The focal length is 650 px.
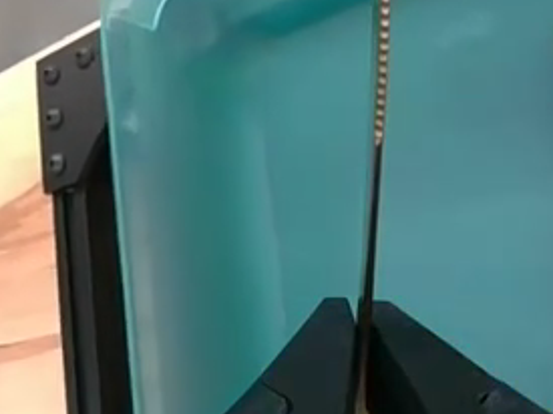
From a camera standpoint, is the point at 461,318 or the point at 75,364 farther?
the point at 75,364

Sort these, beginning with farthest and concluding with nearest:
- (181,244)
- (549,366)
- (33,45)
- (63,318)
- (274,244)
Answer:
(33,45) → (63,318) → (274,244) → (181,244) → (549,366)

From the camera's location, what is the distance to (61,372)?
0.955 ft

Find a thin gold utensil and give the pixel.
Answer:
(377,85)

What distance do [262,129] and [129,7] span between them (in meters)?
0.07

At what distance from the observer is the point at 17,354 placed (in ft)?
1.01

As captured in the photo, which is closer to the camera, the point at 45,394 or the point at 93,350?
the point at 93,350

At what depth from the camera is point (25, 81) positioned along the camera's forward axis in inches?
12.94

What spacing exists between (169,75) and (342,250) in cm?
8.2

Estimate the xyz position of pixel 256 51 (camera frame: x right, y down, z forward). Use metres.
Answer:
(-0.007, -0.057, 0.241)

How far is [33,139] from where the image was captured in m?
0.32

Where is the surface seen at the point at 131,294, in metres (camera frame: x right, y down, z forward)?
(-0.043, 0.026, 0.195)

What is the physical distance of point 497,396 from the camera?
0.230 ft

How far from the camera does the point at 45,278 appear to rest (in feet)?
1.00

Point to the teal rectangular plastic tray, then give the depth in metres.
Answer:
(495,147), 0.196 metres

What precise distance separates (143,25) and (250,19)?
4.1cm

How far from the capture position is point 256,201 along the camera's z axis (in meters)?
0.24

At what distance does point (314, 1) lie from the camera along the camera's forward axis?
224 mm
